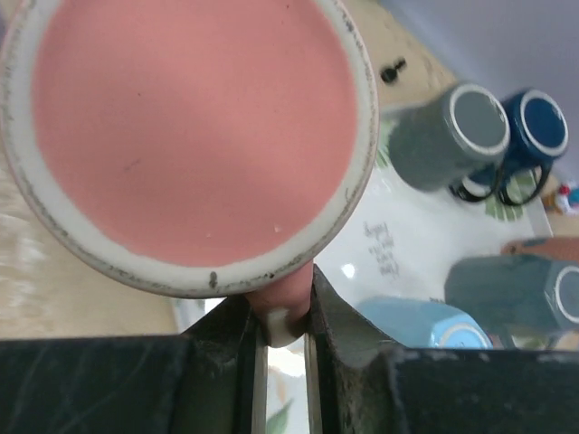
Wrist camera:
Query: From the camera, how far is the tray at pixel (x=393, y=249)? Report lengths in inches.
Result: I'd estimate 16.1 in.
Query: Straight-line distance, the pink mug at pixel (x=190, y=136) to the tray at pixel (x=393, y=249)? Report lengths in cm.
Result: 36.7 cm or so.
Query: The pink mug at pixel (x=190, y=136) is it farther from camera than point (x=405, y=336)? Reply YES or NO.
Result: NO.
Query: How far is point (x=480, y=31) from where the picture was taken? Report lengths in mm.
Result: Roughly 472 mm from the viewpoint.
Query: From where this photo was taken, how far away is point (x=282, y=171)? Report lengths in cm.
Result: Approximately 7.0 cm.
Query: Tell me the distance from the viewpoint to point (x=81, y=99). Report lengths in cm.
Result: Looks like 6.4 cm.
